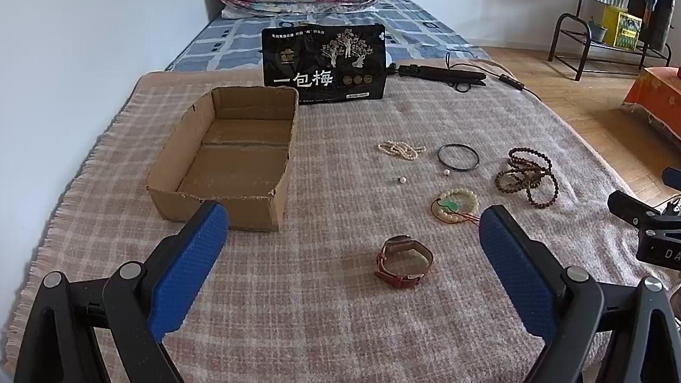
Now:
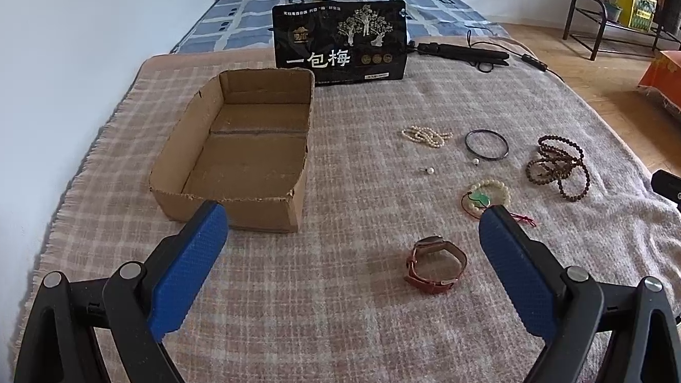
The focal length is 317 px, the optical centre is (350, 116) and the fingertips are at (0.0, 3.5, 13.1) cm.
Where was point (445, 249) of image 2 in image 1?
[413, 249]
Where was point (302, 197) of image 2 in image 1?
[283, 201]
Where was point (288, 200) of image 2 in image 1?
[269, 199]
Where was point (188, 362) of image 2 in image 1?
[174, 345]
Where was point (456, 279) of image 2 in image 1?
[422, 275]
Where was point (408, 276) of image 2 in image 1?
[377, 271]
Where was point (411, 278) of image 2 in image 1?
[380, 272]
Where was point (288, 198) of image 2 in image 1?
[269, 197]
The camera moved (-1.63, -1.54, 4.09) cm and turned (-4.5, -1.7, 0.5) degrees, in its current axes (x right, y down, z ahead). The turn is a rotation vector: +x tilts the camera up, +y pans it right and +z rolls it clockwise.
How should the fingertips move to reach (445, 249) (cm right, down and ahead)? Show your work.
In image 1: (413, 249)
Lens distortion: too large to triangulate
Estimated depth ≈ 30.0 cm
Right of the camera ≈ 10.0 cm
Down from the camera ≈ 13.9 cm
Offset = (right, down, depth) - fingertips = (10.0, 13.9, 30.0) - (0.0, 3.5, 13.1) = (10.0, 10.4, 16.9) cm
If I closed now, would that point be between the fingertips? no
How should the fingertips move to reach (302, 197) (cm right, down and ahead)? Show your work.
In image 1: (283, 201)
Lens distortion: small
With the camera's turn undone = (283, 201) rotated by (4.5, 1.7, -0.5) degrees = (294, 175)
Parallax in y = 175 - 197 = -22 px
Pixels from centre = 175 - 116 = 59 px
Depth = (focal length × move down - pixels from centre × move ahead) / parallax = (317 × (-1.54) - 59 × 4.09) / (-22) = (-488.18 - 241.31) / (-22) = -729.49 / (-22) = 33.2 cm
Right of the camera ≈ -5.1 cm
Down from the camera ≈ 8.8 cm
Offset = (right, down, depth) - fingertips = (-5.1, 8.8, 33.2) - (0.0, 3.5, 13.1) = (-5.1, 5.3, 20.1) cm
If I closed now, would that point be between the fingertips? no
